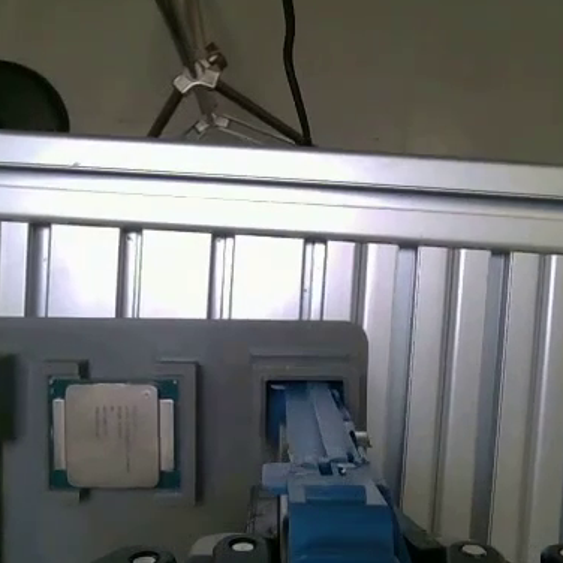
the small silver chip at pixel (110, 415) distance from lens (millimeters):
234
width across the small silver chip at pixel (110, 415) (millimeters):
37
